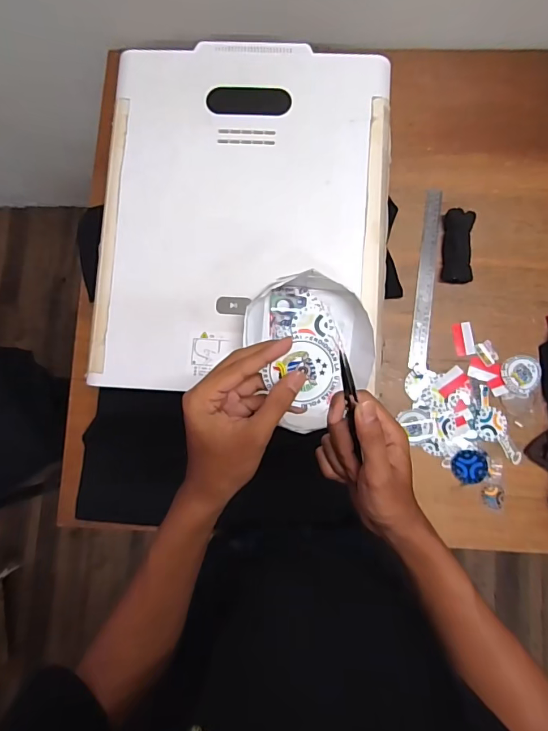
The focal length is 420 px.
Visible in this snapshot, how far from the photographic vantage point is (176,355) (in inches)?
22.89

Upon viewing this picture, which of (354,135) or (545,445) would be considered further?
(545,445)

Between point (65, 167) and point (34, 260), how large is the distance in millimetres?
420

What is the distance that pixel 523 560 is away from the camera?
1.442 m

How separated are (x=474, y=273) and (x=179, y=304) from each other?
0.509 m

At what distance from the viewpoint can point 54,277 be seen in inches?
60.18

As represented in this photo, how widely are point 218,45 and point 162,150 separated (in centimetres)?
18.4

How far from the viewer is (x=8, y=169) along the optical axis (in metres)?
1.603

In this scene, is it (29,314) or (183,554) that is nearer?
(183,554)

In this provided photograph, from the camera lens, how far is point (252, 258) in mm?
587

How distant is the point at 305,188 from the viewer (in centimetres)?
59.2

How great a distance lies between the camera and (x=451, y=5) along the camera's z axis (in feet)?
2.517

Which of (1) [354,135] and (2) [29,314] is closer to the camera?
(1) [354,135]

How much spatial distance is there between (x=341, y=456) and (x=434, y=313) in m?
0.446

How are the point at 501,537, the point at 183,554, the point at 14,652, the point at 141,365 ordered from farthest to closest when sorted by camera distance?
the point at 14,652 → the point at 501,537 → the point at 141,365 → the point at 183,554

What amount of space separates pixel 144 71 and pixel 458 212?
1.804 feet

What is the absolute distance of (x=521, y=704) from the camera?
1.165ft

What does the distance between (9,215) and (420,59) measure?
1.574 metres

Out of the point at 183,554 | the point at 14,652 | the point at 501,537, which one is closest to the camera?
the point at 183,554

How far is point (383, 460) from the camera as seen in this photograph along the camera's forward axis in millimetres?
353

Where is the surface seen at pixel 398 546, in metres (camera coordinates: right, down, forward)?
(0.109, 0.158, 0.383)

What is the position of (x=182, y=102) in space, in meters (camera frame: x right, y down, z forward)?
(-0.135, -0.388, 0.606)

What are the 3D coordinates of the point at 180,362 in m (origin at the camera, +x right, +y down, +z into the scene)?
(-0.128, -0.006, 0.578)
